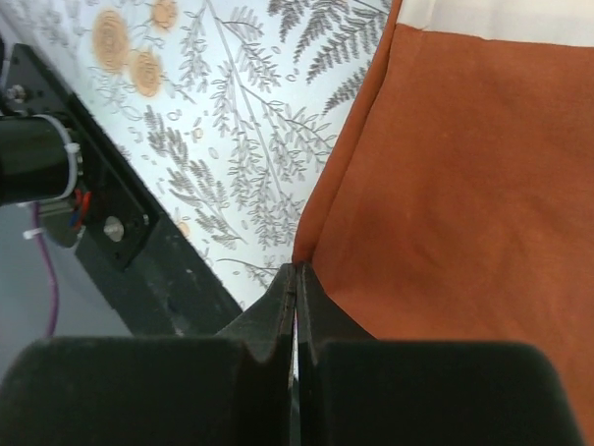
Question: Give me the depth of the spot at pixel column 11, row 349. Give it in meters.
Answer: Estimated at 0.476 m.

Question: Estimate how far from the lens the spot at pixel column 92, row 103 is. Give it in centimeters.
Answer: Maybe 28.5 cm.

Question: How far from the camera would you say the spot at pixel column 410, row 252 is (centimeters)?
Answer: 15.7 cm, roughly.

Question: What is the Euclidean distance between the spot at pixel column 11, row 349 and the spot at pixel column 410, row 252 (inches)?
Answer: 20.9 in or so.

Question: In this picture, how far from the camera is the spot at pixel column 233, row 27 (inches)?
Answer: Somewhere near 8.2 in.

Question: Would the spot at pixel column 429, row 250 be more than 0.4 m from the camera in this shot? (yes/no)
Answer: No.

